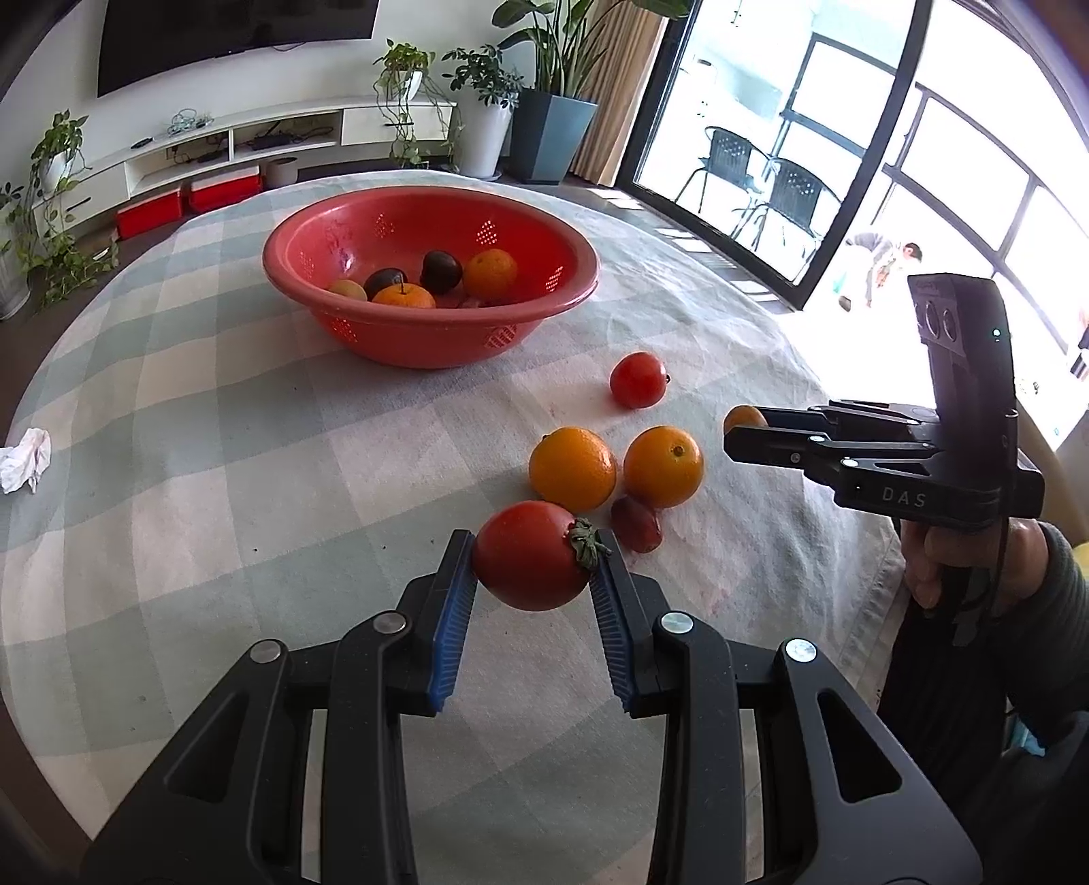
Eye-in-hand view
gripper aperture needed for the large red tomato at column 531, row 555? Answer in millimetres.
26 millimetres
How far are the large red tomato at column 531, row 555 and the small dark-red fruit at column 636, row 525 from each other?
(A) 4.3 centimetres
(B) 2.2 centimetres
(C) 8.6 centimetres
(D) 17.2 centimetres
C
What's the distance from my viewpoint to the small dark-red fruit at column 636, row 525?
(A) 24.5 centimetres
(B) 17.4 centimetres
B
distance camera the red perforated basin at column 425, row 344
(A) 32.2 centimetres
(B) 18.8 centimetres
B
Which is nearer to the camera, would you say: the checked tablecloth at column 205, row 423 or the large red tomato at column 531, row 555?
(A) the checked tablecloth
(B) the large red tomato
B
